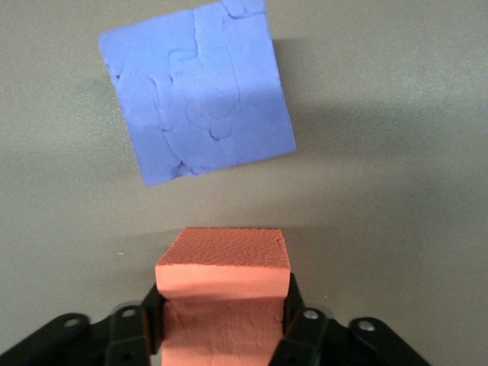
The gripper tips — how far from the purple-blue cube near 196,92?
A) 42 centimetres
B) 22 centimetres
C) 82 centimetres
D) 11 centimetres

D)

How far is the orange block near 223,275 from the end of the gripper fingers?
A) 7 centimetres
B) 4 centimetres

B)

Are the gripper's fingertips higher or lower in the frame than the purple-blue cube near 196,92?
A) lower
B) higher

A)

